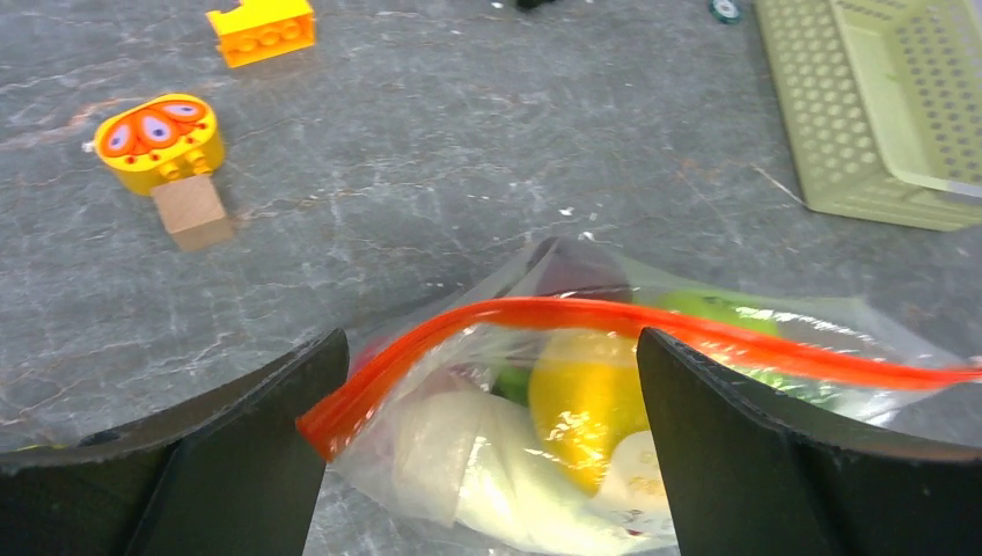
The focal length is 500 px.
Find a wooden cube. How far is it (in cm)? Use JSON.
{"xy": [185, 197], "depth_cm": 28.1}
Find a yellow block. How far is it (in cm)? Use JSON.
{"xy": [158, 141], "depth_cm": 28.4}
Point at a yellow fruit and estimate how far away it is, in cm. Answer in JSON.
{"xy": [584, 385], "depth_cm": 18.3}
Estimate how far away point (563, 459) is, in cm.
18.9
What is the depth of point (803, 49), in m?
0.481
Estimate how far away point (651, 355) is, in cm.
13.9
